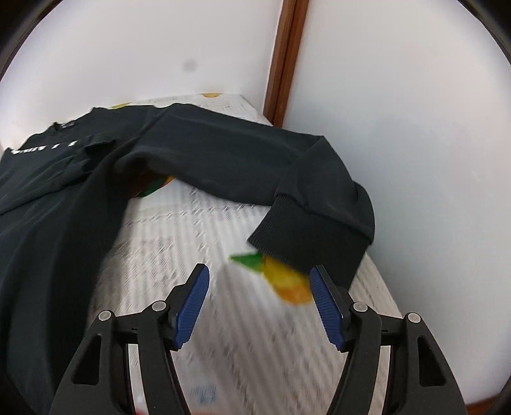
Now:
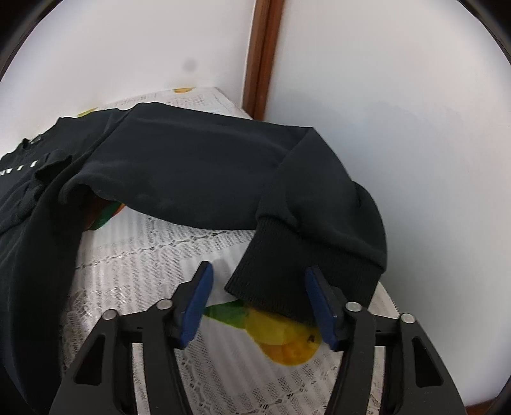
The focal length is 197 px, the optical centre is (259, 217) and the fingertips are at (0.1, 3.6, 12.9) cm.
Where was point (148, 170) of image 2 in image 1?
[193, 155]
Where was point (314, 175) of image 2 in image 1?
[318, 169]
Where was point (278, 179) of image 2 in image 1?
[290, 169]
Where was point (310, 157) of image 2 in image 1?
[316, 156]
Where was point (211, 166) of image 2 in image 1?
[241, 158]
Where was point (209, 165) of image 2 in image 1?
[239, 157]
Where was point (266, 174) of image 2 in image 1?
[282, 166]
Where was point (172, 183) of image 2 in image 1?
[212, 166]
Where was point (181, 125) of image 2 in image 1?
[215, 125]
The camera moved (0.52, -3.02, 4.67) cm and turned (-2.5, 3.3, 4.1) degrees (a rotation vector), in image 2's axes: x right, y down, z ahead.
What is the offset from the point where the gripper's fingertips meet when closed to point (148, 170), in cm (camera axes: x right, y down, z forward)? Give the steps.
Same point in image 1: (193, 155)
Lens distortion: too large to triangulate
Depth ≈ 14.3 cm
Right of the camera ≈ -9.3 cm
Down from the camera ≈ -3.9 cm
From the fingertips = (right, down, depth) - fingertips = (-9.3, -3.9, 14.3) - (0.1, 3.6, 12.9) = (-9.4, -7.5, 1.4) cm
Between the fingers? no
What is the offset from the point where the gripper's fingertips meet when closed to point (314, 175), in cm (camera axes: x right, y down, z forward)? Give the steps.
Same point in image 1: (318, 169)
Lens distortion: too large to triangulate
Depth ≈ 15.0 cm
Right of the camera ≈ 4.4 cm
Down from the camera ≈ -3.3 cm
From the fingertips = (right, down, depth) - fingertips = (4.4, -3.3, 15.0) - (0.1, 3.6, 12.9) = (4.3, -6.9, 2.1) cm
Between the fingers? no
